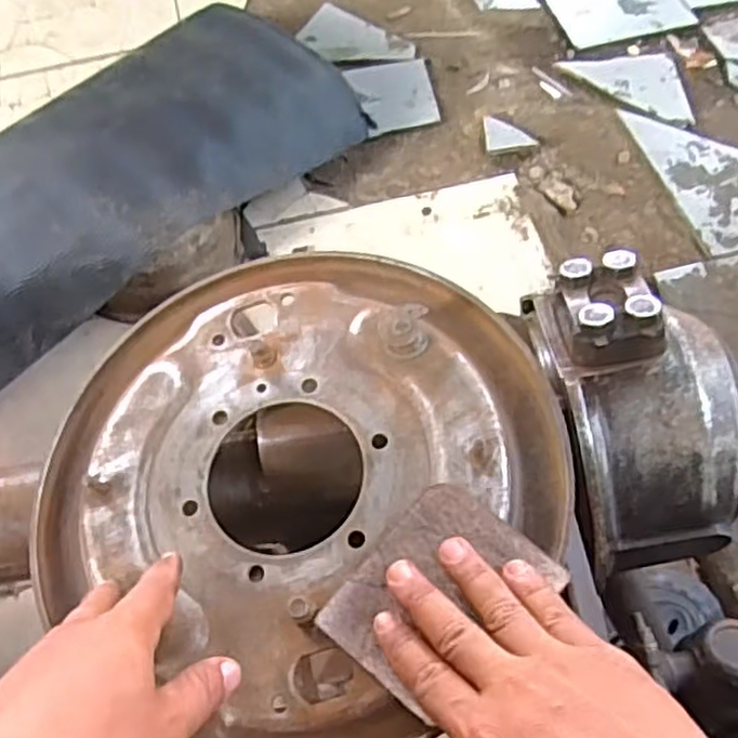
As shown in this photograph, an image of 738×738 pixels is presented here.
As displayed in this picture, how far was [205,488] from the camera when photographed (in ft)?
1.390

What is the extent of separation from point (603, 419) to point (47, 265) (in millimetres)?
619

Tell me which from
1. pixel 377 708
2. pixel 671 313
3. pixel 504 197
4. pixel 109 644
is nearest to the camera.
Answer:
pixel 109 644

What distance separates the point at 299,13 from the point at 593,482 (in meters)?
0.959

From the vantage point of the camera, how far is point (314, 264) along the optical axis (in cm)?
48.9

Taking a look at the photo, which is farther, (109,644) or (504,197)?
(504,197)

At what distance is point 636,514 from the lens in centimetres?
43.4

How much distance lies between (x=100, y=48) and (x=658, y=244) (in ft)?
2.753

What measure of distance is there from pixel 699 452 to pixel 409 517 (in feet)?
0.560

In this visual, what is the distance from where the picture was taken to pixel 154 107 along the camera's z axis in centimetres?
89.3

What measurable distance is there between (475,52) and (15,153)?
2.114ft

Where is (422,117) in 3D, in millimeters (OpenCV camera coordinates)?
(72, -341, 1034)

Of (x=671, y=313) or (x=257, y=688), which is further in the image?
(x=671, y=313)

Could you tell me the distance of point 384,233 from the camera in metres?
0.954

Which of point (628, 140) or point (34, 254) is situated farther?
point (628, 140)

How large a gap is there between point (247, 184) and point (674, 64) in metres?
0.618

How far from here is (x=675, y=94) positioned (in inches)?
40.63

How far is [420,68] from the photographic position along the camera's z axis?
1074 millimetres

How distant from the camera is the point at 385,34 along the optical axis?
1109mm

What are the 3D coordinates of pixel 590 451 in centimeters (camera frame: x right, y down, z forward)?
(12.1, 4.6, 41.3)

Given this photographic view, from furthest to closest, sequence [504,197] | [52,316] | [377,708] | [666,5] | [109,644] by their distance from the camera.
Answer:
[666,5] > [504,197] > [52,316] > [377,708] > [109,644]

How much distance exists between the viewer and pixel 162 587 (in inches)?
13.52

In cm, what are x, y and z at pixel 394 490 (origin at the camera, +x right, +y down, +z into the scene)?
(1.4, 6.6, 40.2)
